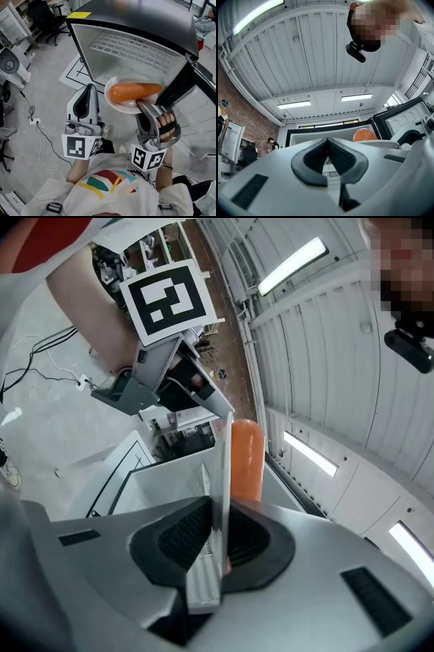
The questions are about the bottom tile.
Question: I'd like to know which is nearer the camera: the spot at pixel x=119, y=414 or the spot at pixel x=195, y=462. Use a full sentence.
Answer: Of the spot at pixel x=195, y=462 and the spot at pixel x=119, y=414, the one nearer the lens is the spot at pixel x=195, y=462.

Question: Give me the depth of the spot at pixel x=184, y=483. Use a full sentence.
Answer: The camera sees the spot at pixel x=184, y=483 at a depth of 398 millimeters.

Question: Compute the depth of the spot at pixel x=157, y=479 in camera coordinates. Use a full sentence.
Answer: The spot at pixel x=157, y=479 has a depth from the camera of 384 millimeters.

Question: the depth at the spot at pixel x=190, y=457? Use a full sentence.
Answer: The spot at pixel x=190, y=457 has a depth from the camera of 390 millimeters.

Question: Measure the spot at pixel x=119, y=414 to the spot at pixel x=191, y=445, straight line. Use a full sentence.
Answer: The actual distance between the spot at pixel x=119, y=414 and the spot at pixel x=191, y=445 is close to 1348 millimeters.

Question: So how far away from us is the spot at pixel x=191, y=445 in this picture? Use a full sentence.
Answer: Relative to the camera, the spot at pixel x=191, y=445 sits at a depth of 2436 millimeters.

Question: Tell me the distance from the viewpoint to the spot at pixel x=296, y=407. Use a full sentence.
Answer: The camera sees the spot at pixel x=296, y=407 at a depth of 2176 millimeters.

